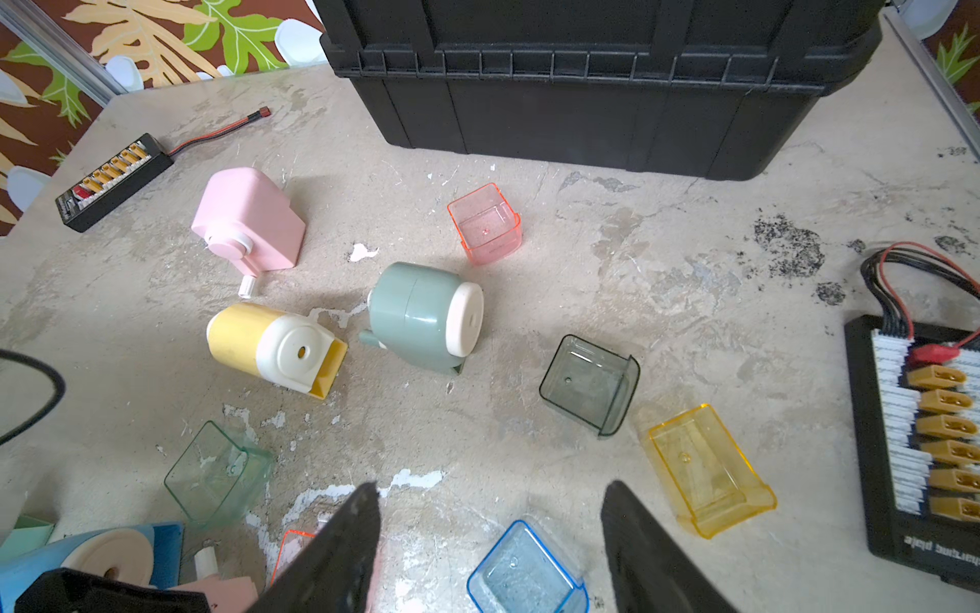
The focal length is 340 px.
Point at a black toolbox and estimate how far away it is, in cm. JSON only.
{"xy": [675, 86], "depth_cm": 24.0}
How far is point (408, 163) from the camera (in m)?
0.401
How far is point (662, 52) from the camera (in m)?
0.233
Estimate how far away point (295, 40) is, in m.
0.544
